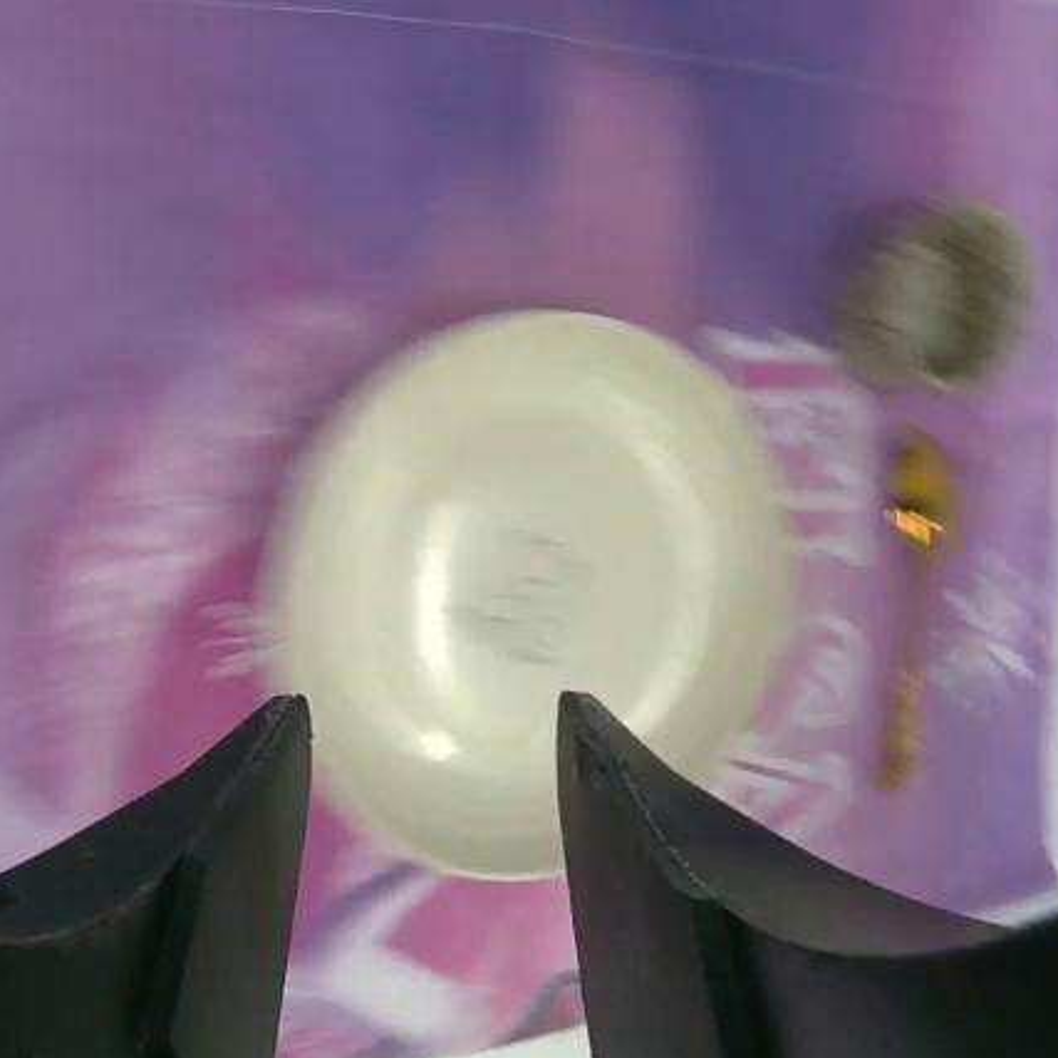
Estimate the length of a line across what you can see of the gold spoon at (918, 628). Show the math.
Actual size ~ 14.5 cm
Opposite edges: (916, 760), (923, 435)
Size in pixels = sqrt((923 - 916)**2 + (760 - 435)**2) = 325 px
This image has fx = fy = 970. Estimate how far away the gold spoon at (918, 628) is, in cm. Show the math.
Distance from the camera = focal length * actual size / size in pixels = 970 * 14.5 / 325 = 43.3 cm
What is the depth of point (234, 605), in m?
0.32
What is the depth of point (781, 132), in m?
0.36
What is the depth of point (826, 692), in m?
0.41
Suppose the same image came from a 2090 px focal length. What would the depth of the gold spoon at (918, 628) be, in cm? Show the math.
Distance from the camera = focal length * actual size / size in pixels = 2090 * 14.5 / 325 = 93.2 cm
